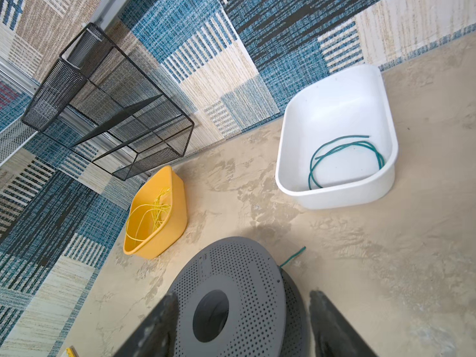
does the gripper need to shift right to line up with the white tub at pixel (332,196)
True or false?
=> true
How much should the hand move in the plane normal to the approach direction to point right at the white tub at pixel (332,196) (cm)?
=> The gripper should go 12.2 centimetres to the right and 5.7 centimetres down.
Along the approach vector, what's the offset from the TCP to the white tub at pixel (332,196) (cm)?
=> 18.7 centimetres more.
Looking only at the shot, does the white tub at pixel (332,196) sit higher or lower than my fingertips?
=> In the shot, the white tub at pixel (332,196) appears higher than the fingertips.
